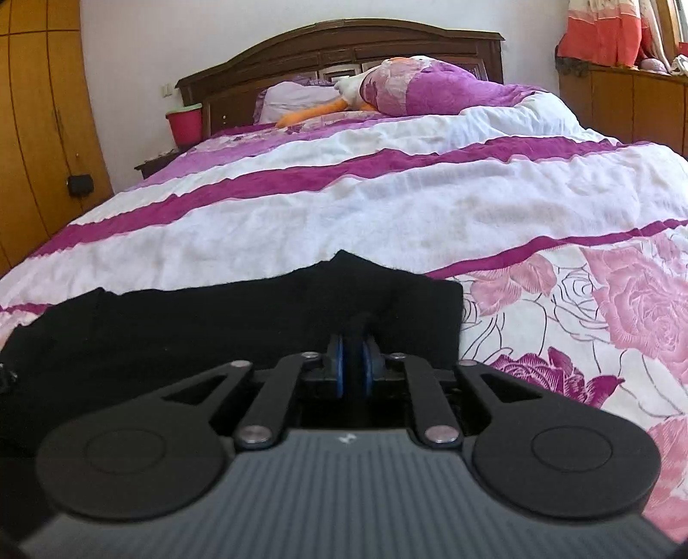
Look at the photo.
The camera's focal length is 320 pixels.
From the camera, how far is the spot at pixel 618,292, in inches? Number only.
5.9
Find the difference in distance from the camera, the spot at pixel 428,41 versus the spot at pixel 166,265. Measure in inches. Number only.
51.2
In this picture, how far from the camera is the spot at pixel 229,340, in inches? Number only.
6.5
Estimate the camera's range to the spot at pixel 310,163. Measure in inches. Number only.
22.4
